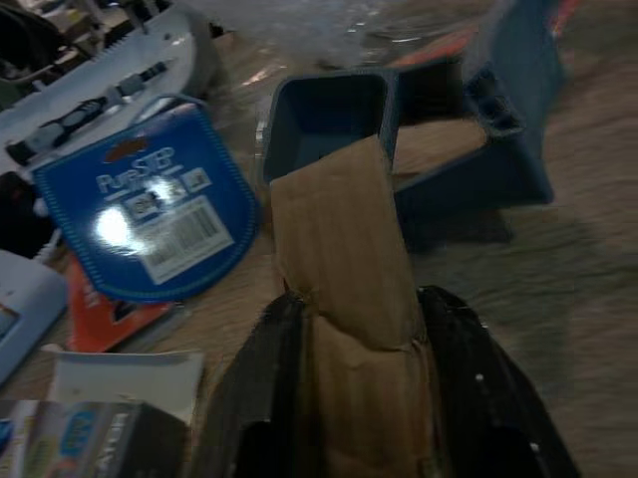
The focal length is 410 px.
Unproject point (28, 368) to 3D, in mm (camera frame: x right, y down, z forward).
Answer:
(-139, 60, 185)

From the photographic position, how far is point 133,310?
0.168 metres

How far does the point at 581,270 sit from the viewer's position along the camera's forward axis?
0.118 metres

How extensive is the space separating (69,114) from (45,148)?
0.037 metres

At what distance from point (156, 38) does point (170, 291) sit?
31.8 centimetres

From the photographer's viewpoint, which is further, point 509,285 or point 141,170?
point 141,170

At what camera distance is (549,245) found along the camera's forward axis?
0.416ft

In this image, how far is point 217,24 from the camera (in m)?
0.204

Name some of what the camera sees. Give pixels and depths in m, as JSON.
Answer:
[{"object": "cardboard strip", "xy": [344, 258], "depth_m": 0.099}, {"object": "blue blister card", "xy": [150, 215], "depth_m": 0.175}]

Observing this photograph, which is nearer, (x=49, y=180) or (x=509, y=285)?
(x=509, y=285)

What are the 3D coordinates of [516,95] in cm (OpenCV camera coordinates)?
(5.1, -3.9, 10.8)

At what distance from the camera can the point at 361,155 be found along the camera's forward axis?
0.351ft

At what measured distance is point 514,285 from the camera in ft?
0.404

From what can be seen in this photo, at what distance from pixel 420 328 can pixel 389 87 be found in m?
0.087

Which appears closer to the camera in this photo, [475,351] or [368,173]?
[475,351]

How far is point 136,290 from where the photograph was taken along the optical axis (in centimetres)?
16.7

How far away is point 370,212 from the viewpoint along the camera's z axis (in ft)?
0.328

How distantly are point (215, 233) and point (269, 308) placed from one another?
0.084m
